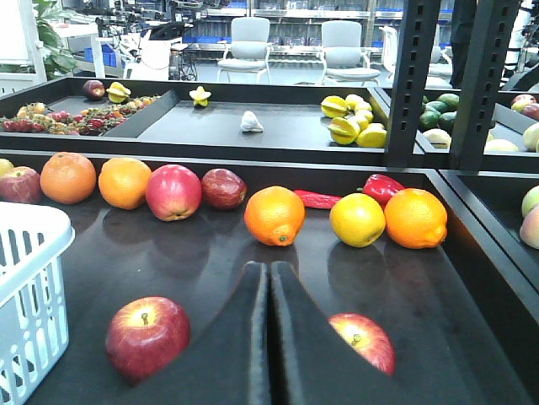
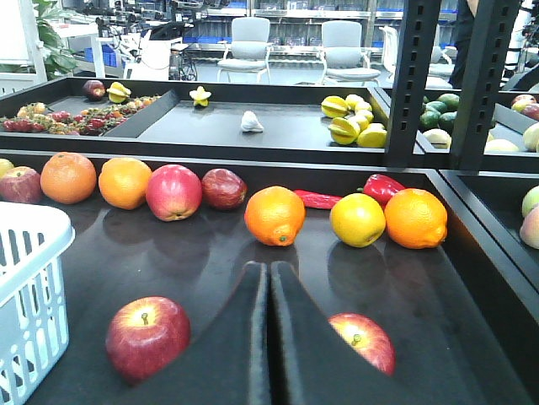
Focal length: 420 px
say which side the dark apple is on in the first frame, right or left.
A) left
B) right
A
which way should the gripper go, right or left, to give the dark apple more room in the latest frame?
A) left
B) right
B
